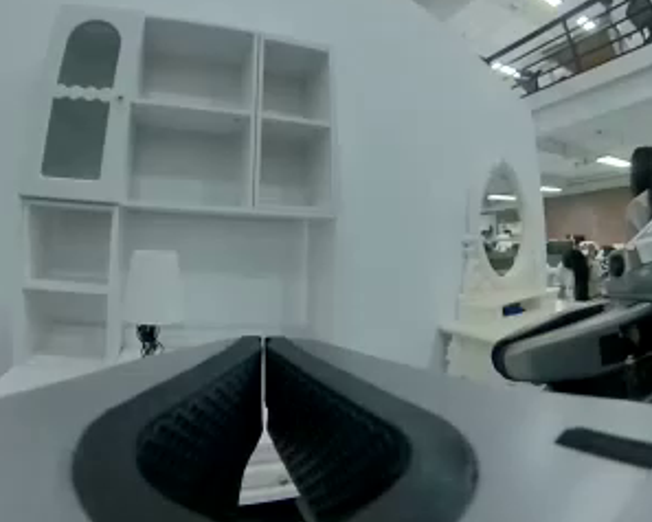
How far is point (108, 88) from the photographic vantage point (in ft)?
2.442

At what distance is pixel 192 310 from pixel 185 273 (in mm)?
138

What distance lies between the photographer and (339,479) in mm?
80

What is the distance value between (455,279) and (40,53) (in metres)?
2.140

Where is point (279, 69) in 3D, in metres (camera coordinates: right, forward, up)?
(-0.167, 1.172, 0.768)

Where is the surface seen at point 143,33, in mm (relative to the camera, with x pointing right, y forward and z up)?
(-615, 843, 767)

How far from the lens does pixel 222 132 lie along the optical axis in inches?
44.46

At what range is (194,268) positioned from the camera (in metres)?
1.146

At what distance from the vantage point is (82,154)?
735mm

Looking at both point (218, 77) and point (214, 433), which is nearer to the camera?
point (214, 433)

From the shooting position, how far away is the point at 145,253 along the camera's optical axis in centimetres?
72.9

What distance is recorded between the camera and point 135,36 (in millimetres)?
761

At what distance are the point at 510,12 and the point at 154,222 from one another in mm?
6679

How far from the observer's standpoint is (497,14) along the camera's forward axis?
452.1cm

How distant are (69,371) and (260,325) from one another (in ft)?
2.226

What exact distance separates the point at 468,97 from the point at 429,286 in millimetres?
1133

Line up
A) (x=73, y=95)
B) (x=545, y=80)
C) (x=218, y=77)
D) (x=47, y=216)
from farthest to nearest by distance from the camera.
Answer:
1. (x=545, y=80)
2. (x=218, y=77)
3. (x=47, y=216)
4. (x=73, y=95)

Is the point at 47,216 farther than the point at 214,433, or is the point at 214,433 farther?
the point at 47,216

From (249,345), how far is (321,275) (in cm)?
112.2

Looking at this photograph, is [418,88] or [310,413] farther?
[418,88]

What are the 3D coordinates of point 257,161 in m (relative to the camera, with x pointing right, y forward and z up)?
(-0.210, 0.990, 0.311)

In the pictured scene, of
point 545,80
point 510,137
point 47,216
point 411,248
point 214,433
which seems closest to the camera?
point 214,433

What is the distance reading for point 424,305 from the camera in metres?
1.628
